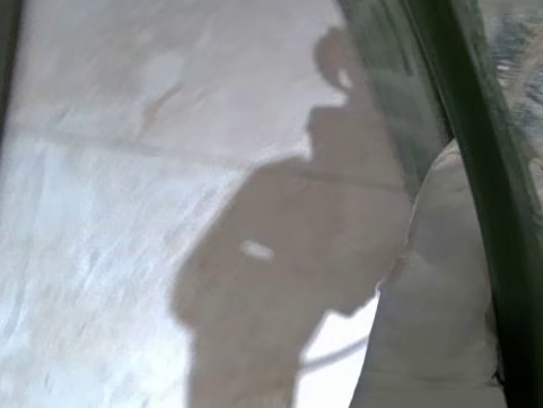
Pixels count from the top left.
The scene depth at pixel column 71, row 271 is 12.1 inches.
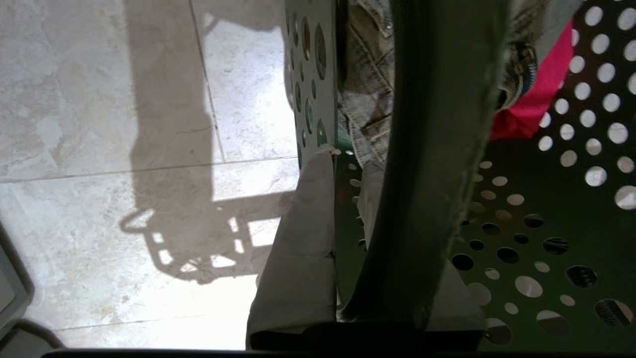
The scene depth at pixel column 79, row 185 is 22.1 inches.
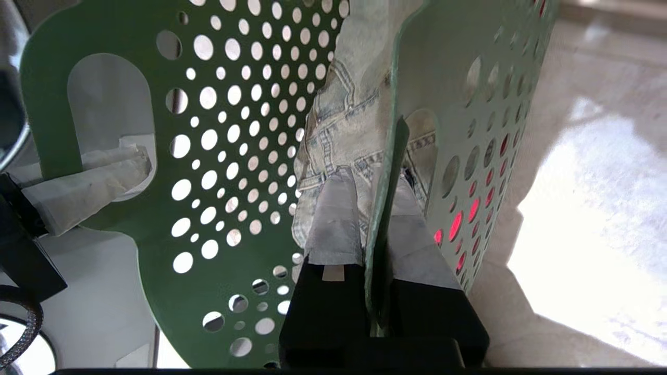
The scene depth at pixel column 123, row 316 is 40.5 inches.
